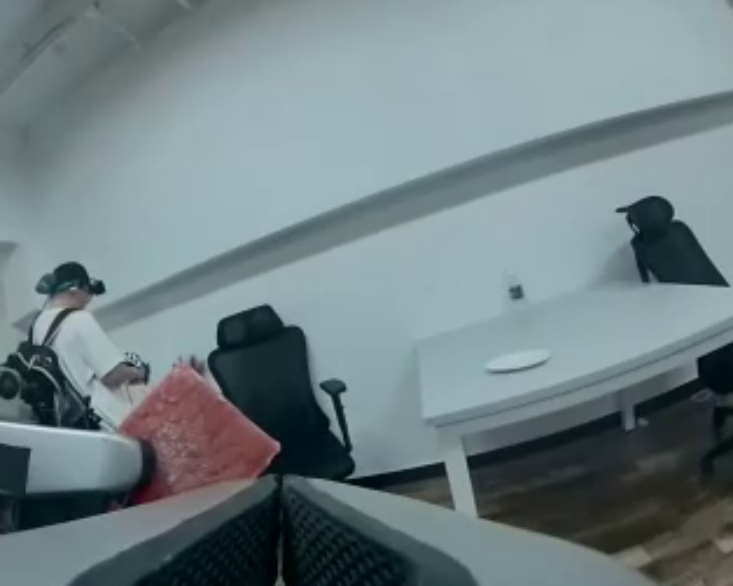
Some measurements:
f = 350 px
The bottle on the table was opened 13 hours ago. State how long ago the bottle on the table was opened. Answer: The bottle on the table was opened 13 hours ago.
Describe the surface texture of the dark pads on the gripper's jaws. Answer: The dark pads are covered in a bumpy, grid-like texture.
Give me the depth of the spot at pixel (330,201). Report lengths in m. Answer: 1.63
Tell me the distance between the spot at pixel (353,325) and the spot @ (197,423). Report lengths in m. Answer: 1.65
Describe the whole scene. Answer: A tilted view shows a pale-walled room with a white table, black office chairs and a dark wood-look floor. On the left, a person in a white top and dark headgear wears a backpack, near a shiny red item. The jaws of a gripper fill the bottom of the view.
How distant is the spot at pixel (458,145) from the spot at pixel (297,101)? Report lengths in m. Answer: 0.80
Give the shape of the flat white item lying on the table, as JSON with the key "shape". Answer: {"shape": "round"}
